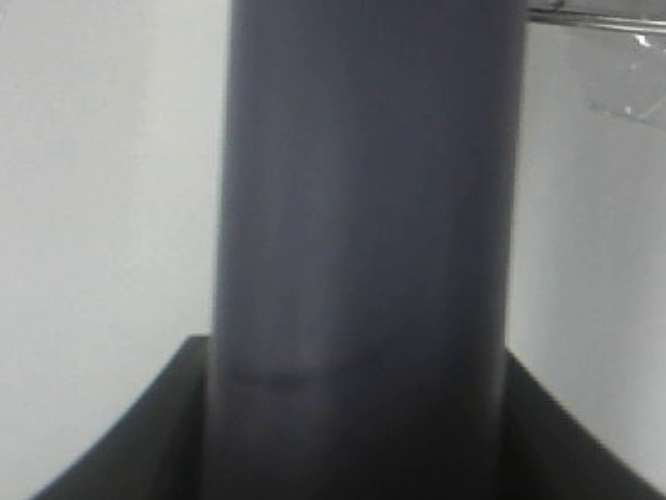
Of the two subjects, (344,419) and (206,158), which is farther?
(206,158)

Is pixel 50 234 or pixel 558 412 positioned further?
pixel 50 234

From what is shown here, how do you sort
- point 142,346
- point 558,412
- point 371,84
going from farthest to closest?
point 142,346 > point 558,412 > point 371,84

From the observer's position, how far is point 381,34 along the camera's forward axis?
0.076 m

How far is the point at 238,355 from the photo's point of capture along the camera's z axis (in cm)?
8.4

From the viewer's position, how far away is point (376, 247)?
8.0cm

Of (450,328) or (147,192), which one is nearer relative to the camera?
(450,328)

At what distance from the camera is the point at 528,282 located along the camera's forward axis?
0.262 meters

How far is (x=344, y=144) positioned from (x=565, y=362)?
205 mm

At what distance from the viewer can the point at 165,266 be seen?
0.272 m

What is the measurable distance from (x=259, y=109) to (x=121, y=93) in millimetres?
193

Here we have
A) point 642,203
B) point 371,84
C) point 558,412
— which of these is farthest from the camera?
point 642,203

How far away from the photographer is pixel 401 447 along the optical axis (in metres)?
0.084

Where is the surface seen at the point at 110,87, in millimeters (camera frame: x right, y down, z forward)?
(-66, -48, 261)

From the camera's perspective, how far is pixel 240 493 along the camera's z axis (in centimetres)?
8.7

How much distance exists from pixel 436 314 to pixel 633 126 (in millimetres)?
187

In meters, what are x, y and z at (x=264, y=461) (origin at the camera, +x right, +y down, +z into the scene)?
(-0.006, 0.020, 0.085)

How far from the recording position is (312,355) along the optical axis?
0.081 m

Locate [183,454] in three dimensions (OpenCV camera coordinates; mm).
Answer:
(-15, 20, 90)

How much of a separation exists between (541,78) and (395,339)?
7.22 inches

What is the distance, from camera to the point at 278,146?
79 mm

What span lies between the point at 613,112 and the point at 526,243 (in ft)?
0.147
